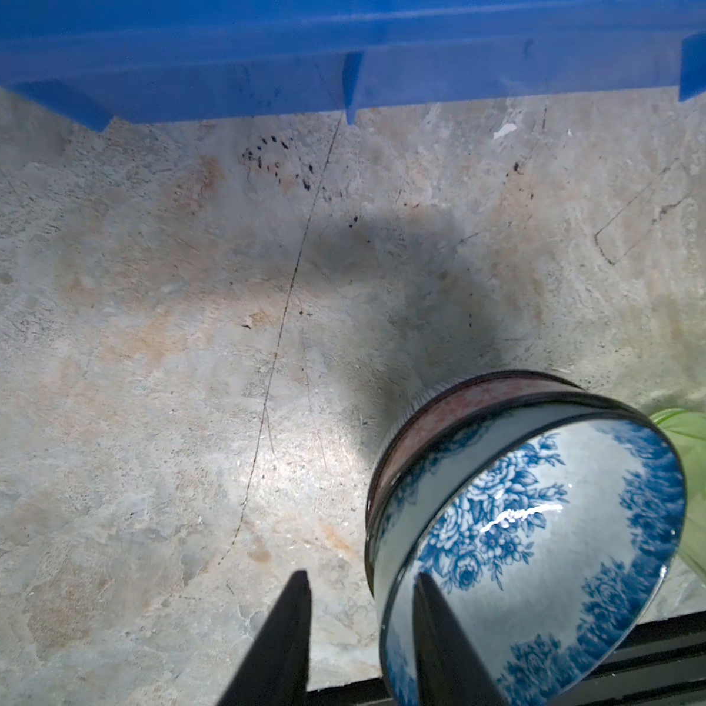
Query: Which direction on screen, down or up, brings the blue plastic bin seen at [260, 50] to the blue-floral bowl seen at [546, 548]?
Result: down
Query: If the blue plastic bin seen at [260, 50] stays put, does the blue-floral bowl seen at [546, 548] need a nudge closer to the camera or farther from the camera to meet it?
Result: closer
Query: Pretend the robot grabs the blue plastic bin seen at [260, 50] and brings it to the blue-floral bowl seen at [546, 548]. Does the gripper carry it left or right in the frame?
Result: right
